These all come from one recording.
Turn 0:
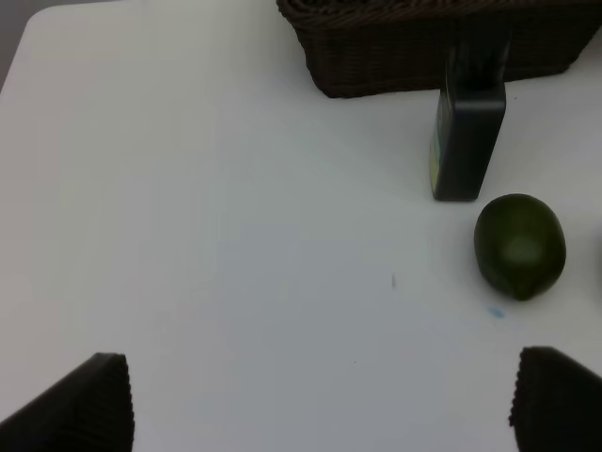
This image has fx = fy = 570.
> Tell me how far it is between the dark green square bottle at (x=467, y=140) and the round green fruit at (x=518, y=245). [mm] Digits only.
78
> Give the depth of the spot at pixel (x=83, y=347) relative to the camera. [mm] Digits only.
388
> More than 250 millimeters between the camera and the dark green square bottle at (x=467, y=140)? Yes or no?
yes
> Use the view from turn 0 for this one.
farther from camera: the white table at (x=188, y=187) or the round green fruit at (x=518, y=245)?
white table
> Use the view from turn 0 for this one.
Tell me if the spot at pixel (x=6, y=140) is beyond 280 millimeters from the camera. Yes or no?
yes
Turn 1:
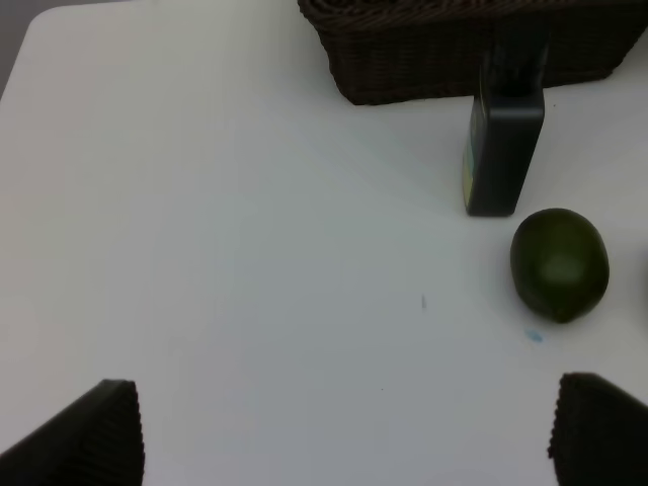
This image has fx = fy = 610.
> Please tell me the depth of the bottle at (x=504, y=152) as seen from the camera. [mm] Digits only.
389
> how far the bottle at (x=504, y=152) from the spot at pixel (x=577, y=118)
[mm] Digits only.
149
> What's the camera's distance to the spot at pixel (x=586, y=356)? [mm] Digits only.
383
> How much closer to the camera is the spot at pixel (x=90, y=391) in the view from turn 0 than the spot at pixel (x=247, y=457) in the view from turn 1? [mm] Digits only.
250
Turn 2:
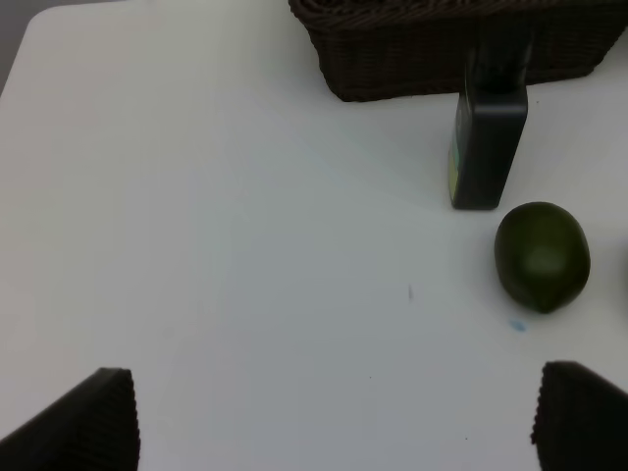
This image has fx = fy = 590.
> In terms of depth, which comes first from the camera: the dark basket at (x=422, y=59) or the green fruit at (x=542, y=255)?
green fruit
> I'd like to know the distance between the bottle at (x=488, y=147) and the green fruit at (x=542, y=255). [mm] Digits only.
77
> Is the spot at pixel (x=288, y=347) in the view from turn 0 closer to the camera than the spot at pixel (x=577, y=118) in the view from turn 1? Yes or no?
yes
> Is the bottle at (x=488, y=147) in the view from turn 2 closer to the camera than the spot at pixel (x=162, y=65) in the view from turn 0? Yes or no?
yes
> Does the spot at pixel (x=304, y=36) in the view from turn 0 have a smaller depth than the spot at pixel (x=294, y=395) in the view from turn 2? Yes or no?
no
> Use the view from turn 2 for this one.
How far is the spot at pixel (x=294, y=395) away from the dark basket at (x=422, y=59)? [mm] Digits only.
280
